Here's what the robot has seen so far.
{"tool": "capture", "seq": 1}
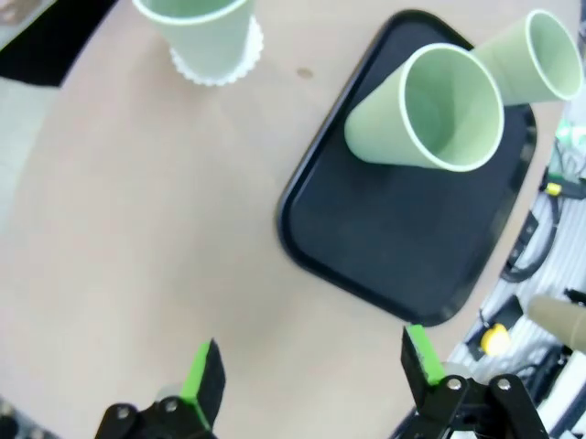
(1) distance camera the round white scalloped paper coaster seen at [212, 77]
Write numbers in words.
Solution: Three hundred eleven millimetres.
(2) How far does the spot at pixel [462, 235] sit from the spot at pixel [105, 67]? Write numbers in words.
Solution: Four hundred sixty-two millimetres.
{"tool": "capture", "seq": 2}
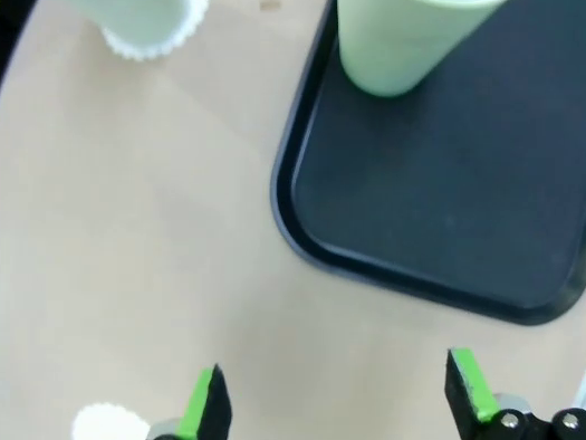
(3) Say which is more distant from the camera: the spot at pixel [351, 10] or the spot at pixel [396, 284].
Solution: The spot at pixel [396, 284].
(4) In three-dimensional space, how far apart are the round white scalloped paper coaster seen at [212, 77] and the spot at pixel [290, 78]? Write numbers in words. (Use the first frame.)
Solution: Eighty-one millimetres.
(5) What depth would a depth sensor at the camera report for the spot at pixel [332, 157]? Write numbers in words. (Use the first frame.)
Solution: Three hundred forty-three millimetres.
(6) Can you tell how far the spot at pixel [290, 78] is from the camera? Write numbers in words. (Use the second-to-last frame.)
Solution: Three hundred twenty-seven millimetres.
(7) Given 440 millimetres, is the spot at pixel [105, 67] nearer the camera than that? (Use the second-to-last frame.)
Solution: Yes.
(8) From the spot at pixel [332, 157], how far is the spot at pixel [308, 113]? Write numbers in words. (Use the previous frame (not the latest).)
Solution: Fifty-two millimetres.
